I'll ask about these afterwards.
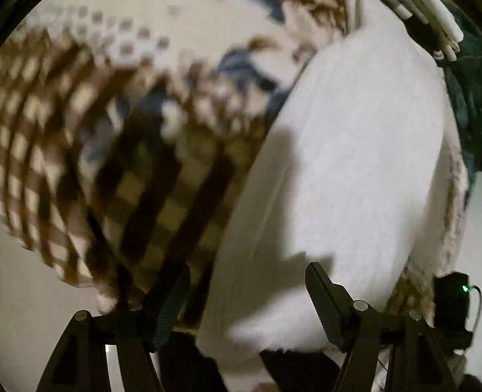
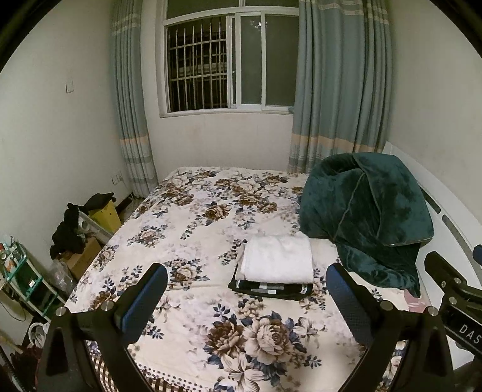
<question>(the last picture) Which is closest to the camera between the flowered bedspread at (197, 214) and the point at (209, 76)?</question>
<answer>flowered bedspread at (197, 214)</answer>
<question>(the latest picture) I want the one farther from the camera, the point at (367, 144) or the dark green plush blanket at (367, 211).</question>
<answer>point at (367, 144)</answer>
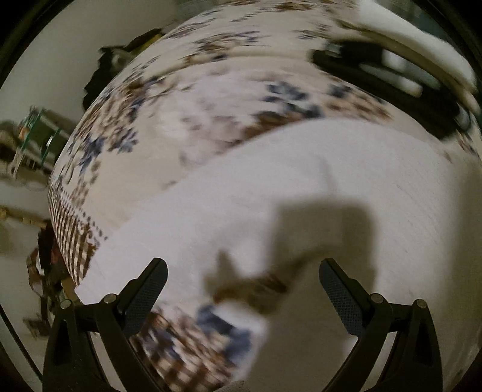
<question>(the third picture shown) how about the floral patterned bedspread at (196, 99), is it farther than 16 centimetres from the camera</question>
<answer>Yes.</answer>
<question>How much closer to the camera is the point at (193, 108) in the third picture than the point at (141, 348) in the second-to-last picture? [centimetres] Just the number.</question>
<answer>19</answer>
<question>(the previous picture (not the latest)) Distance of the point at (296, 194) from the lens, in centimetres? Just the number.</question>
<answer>129</answer>
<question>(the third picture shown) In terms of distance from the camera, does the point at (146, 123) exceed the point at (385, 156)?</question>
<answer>Yes.</answer>
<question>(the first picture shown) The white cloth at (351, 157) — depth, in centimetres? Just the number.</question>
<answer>14</answer>
